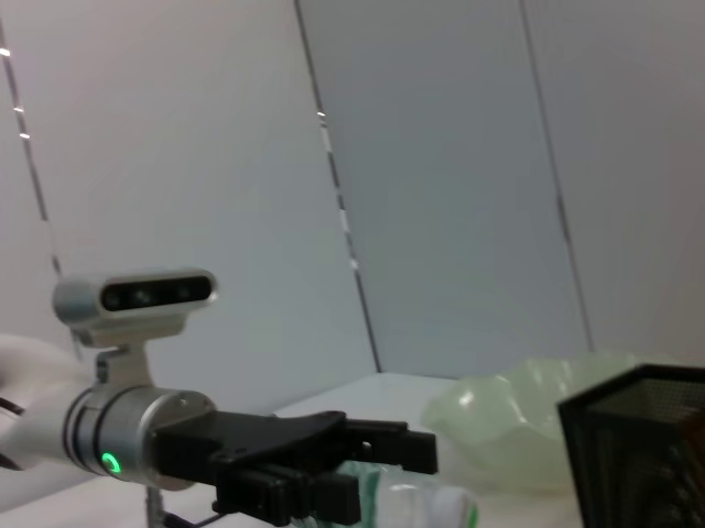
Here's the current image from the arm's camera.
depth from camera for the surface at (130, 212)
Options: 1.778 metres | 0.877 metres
0.877 metres

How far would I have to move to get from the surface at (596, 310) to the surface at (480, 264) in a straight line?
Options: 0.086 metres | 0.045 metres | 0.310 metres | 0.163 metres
0.163 metres

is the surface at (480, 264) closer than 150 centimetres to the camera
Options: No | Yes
Yes

